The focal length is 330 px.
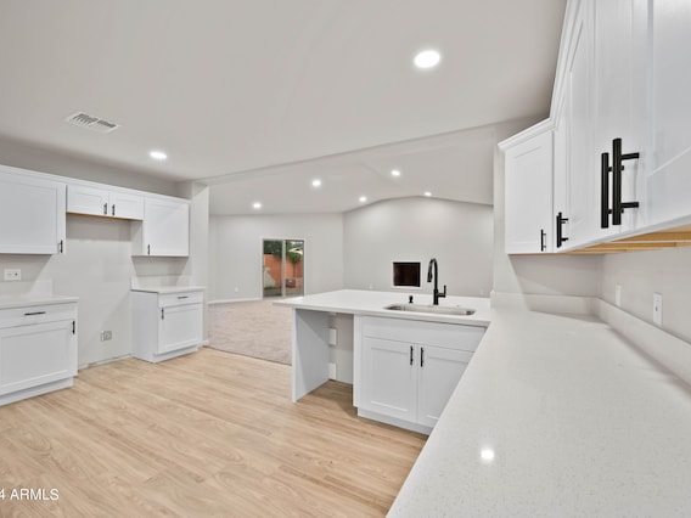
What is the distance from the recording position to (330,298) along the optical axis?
306 cm

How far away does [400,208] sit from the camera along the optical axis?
9.02 metres

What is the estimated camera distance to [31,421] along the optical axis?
8.90ft

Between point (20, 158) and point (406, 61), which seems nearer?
point (406, 61)

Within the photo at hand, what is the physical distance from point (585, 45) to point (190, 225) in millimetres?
4833

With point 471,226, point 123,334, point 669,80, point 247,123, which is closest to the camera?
point 669,80

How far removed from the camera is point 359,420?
2.61 m

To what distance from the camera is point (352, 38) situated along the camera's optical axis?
5.73 feet

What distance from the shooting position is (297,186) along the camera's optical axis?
297 inches

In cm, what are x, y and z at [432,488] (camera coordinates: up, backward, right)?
(-37, -53, 14)

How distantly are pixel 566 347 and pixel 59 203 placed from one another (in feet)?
15.0

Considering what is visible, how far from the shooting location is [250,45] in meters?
1.84

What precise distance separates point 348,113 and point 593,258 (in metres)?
2.12

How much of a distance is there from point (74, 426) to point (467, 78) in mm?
3789

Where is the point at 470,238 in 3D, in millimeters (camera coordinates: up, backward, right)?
(500, -8096, 3128)

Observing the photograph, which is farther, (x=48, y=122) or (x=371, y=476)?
(x=48, y=122)

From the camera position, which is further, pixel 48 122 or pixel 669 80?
pixel 48 122

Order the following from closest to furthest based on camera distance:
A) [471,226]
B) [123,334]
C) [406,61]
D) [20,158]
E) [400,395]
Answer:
[406,61]
[400,395]
[20,158]
[123,334]
[471,226]

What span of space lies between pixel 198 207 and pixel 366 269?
213 inches

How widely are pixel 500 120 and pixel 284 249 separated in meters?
8.31

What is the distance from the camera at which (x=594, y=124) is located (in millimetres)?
940

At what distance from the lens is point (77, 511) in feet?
5.75

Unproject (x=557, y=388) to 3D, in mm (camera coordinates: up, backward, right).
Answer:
(-382, -941, 626)
